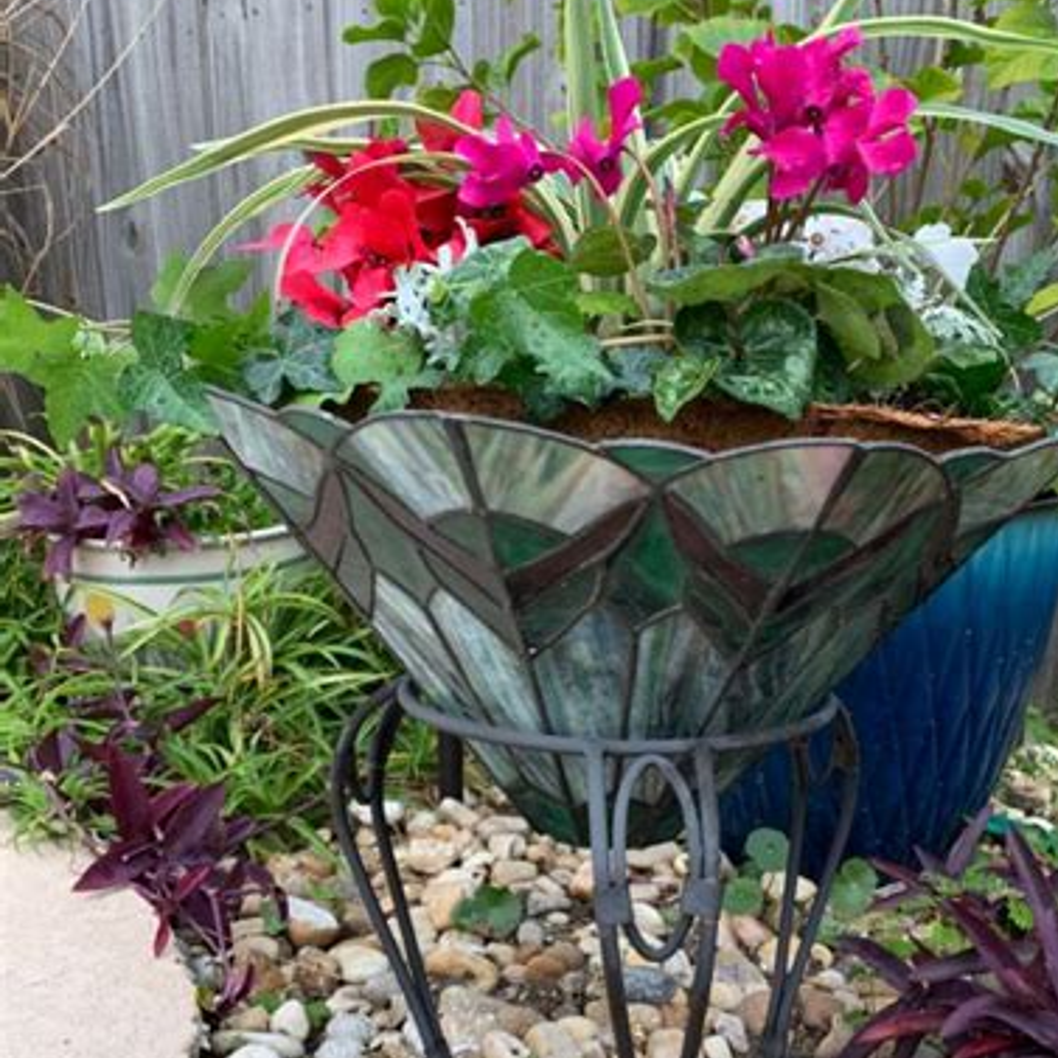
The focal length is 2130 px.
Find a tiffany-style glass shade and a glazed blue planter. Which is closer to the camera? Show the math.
Tiffany-style glass shade: at (621, 565), depth ≈ 92.6 cm
Glazed blue planter: at (935, 702), depth ≈ 141.5 cm
Compare the depths: 92.6 < 141.5
Closer to the camera: tiffany-style glass shade
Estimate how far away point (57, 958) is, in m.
1.262
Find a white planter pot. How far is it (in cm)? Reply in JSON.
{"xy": [166, 576], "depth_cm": 165.5}
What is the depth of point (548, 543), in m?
0.915
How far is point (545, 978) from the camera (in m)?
1.343
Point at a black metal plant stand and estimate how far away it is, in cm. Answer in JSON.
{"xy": [613, 905], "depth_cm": 96.4}
